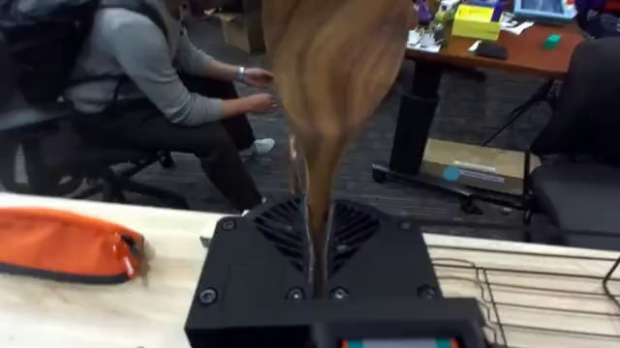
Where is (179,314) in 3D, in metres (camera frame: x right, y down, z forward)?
(-0.171, 0.186, 0.451)

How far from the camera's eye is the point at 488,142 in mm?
1969

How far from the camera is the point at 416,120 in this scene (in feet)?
4.956

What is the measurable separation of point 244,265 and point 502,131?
229.8 centimetres

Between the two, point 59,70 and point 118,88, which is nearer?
point 59,70

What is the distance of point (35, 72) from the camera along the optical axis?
1.063 meters

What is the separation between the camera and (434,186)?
1720mm

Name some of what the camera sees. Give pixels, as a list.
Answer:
- brown wooden spoon [329,67]

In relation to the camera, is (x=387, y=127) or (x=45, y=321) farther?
(x=387, y=127)

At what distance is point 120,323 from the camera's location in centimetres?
44.3

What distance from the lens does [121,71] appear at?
3.783 feet

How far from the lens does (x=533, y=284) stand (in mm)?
484

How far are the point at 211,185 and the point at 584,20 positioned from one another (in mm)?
2666

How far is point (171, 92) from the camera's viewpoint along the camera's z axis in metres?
1.171

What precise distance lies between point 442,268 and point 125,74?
1.146 metres

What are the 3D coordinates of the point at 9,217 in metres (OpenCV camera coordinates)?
(-0.395, 0.064, 0.458)

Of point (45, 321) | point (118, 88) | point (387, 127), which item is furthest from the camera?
point (387, 127)

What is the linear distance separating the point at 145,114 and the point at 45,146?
33.2 cm
